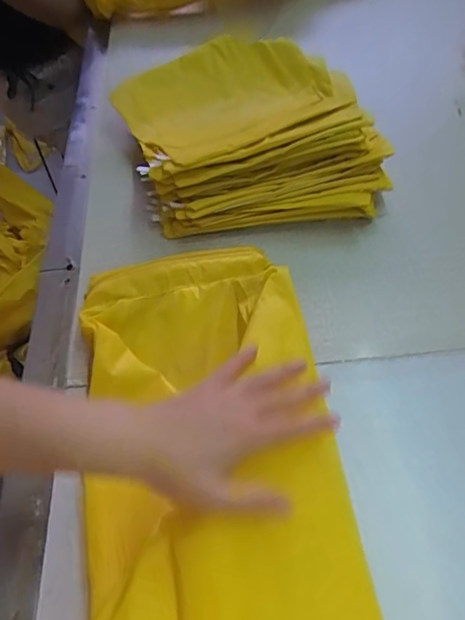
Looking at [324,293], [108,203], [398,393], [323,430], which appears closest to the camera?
[323,430]

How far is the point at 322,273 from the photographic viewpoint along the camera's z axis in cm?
58.0

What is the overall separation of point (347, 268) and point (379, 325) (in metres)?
0.085

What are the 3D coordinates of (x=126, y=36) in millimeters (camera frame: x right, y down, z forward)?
(-215, -557, 985)

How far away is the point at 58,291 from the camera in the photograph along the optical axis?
0.597 m

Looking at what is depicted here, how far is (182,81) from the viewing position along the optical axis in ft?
2.449

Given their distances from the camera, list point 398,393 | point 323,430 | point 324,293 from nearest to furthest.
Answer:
point 323,430 → point 398,393 → point 324,293

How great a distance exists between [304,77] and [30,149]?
1.416 metres

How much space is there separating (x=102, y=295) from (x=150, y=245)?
136 mm

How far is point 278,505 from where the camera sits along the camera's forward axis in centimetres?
31.2

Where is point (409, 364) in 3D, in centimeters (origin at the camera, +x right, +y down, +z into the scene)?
(18.6, 5.7, 51.0)

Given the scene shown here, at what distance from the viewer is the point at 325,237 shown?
1.996ft

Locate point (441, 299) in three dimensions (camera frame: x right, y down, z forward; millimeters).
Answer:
(238, -13, 551)

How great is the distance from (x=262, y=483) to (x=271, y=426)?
0.138ft

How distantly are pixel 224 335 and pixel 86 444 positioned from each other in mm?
238

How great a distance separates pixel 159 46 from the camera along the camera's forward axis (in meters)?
1.095

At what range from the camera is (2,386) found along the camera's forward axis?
32.0 cm

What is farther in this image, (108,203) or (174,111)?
(108,203)

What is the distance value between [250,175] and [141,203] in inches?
5.88

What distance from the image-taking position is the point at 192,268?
1.767ft

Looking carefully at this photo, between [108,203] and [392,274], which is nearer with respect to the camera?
[392,274]

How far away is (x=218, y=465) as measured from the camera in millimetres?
316

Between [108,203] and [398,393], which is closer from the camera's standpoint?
[398,393]
